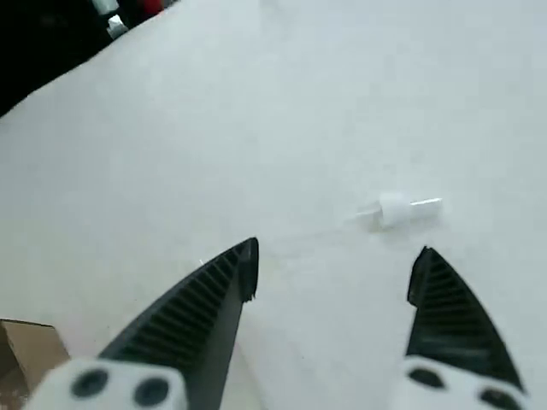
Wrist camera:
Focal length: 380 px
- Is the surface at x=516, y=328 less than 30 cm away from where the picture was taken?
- Yes.
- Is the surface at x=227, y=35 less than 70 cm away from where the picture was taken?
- Yes.
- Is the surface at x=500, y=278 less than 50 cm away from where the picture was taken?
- Yes.
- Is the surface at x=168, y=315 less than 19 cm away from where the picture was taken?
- Yes.
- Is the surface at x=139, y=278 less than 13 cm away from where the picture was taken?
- No.
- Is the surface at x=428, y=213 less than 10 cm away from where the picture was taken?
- No.
